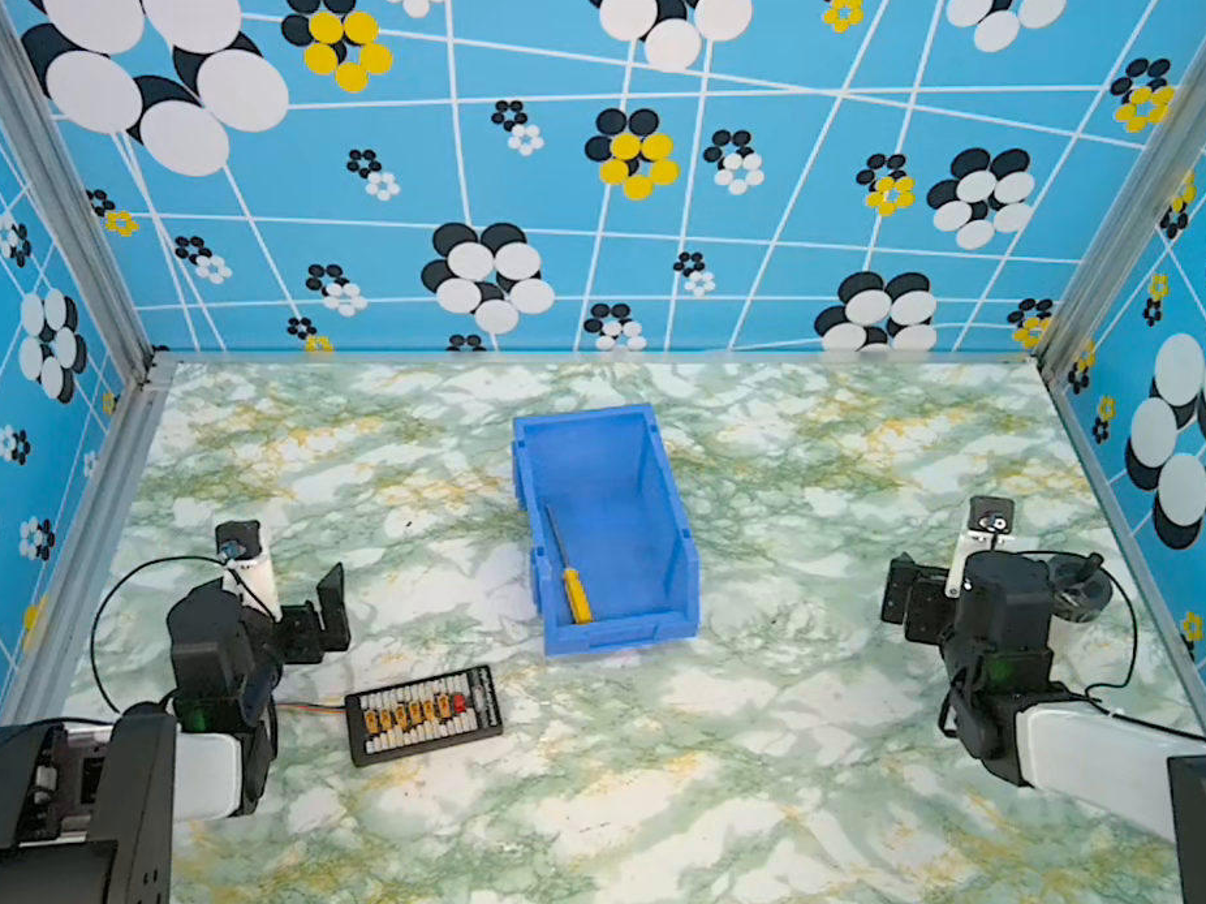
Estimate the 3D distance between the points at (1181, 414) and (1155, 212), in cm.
22.4
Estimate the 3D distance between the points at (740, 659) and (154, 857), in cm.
62.5
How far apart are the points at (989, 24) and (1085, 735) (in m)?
0.68
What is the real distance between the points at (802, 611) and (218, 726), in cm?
58.6
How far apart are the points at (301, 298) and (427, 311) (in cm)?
15.7
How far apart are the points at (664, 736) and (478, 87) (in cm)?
67.6
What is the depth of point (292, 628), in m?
0.84
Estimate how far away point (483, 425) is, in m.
1.16
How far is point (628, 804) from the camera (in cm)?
87.5
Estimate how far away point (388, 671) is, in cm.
95.5
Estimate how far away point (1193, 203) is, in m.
1.00
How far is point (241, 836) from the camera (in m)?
0.85
